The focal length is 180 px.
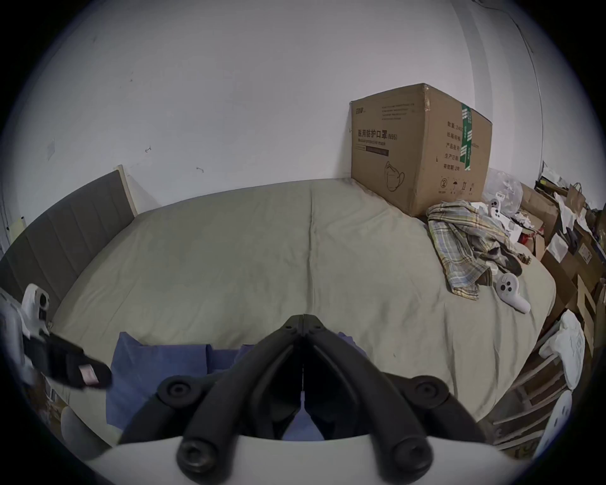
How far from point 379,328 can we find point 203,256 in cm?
45.1

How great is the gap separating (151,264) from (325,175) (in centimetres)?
100.7

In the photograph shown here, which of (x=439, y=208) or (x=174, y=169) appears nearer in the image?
(x=439, y=208)

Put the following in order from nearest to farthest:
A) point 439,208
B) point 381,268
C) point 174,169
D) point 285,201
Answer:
point 381,268, point 439,208, point 285,201, point 174,169

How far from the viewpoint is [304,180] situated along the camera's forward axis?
103.3 cm

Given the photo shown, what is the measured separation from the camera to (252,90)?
715 mm

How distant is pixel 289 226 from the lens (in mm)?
550

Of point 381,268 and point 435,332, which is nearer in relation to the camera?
point 435,332

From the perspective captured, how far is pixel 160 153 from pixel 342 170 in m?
1.15

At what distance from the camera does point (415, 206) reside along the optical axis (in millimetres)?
576

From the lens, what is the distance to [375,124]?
68.4 cm

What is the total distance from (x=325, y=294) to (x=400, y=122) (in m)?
0.68

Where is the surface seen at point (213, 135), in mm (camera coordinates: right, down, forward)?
(-496, -600, 805)

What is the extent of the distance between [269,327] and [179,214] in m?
0.78

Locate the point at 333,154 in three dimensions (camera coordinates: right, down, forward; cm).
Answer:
(18.9, -53.8, 100.3)

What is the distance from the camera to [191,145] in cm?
80.1

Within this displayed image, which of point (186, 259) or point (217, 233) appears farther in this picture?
point (217, 233)

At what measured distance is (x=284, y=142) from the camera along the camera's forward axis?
3.004 feet

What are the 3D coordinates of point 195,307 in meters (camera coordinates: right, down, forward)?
(-0.212, 0.128, 0.299)

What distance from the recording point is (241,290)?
1.111 feet

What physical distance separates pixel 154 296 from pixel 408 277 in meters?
0.58

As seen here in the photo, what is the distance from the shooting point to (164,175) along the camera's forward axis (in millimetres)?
839

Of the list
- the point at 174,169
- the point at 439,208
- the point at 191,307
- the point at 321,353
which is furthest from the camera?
the point at 174,169
